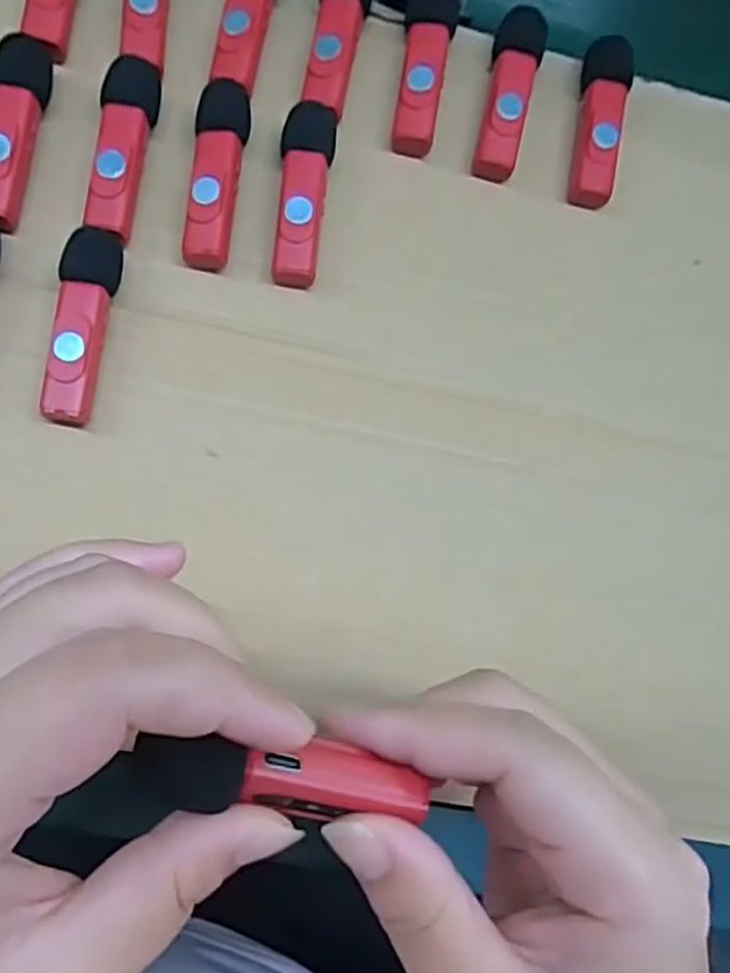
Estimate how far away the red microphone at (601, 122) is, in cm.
30.0
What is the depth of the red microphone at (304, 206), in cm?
27.7
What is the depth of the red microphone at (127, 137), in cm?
26.7
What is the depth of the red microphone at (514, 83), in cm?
29.6
